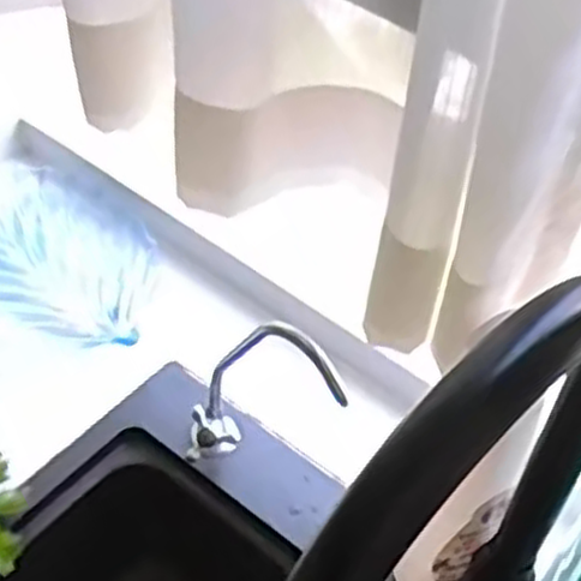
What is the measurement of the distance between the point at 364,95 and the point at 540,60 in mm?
203

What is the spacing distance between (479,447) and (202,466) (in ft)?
1.578

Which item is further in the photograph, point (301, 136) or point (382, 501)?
point (301, 136)

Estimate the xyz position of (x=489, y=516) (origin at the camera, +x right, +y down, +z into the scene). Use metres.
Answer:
(0.130, 0.149, 0.594)

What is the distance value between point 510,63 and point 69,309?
21.38 inches

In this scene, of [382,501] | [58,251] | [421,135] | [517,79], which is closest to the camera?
[382,501]

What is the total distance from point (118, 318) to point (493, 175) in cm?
47.2

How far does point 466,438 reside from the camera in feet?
0.933

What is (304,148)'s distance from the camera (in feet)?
1.954

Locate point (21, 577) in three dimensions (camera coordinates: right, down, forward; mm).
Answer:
(-211, 226, 726)

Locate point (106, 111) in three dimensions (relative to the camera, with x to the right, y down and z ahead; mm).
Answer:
(-124, -121, 632)

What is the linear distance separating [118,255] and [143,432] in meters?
0.189

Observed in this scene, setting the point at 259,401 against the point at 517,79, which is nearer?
the point at 517,79

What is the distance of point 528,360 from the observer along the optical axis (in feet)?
0.967

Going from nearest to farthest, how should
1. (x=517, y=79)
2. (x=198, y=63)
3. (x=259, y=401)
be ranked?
(x=517, y=79)
(x=198, y=63)
(x=259, y=401)

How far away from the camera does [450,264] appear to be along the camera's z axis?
1.587 feet

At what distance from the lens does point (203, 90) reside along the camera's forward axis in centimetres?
55.1

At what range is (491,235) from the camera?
0.466 metres

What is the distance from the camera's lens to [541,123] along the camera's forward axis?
411 millimetres

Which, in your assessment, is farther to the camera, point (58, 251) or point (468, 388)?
point (58, 251)

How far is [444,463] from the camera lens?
0.930 ft

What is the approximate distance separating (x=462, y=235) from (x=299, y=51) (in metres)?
0.161

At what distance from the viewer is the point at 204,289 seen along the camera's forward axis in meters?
0.842
